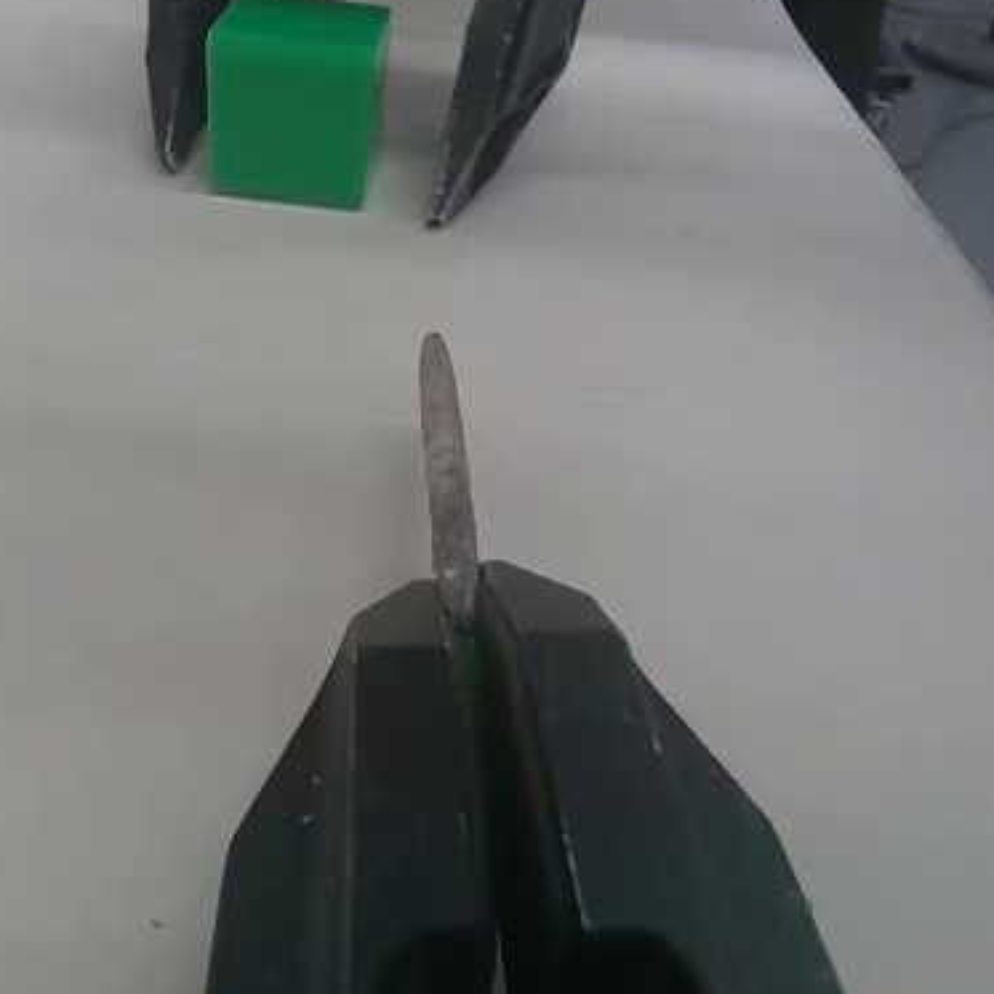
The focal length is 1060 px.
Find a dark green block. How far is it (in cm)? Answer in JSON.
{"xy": [294, 59], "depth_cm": 17.5}
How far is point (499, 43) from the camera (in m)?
0.183
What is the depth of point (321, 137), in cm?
18.2
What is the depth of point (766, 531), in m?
0.135
